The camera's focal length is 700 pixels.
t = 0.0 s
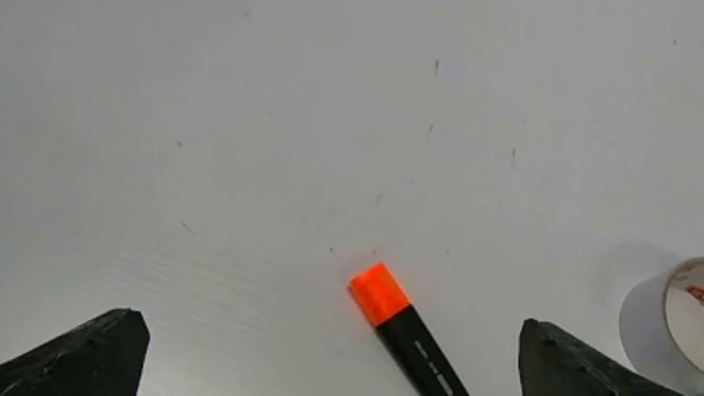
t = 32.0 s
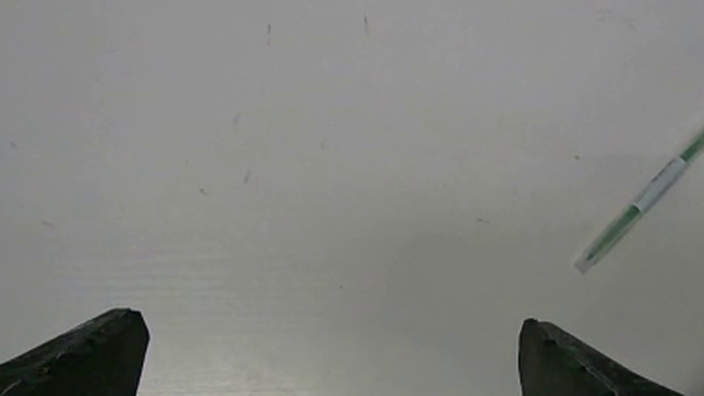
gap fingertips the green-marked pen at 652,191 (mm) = 343
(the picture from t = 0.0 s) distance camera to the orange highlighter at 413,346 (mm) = 410
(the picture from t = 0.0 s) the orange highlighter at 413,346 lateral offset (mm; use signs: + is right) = 39
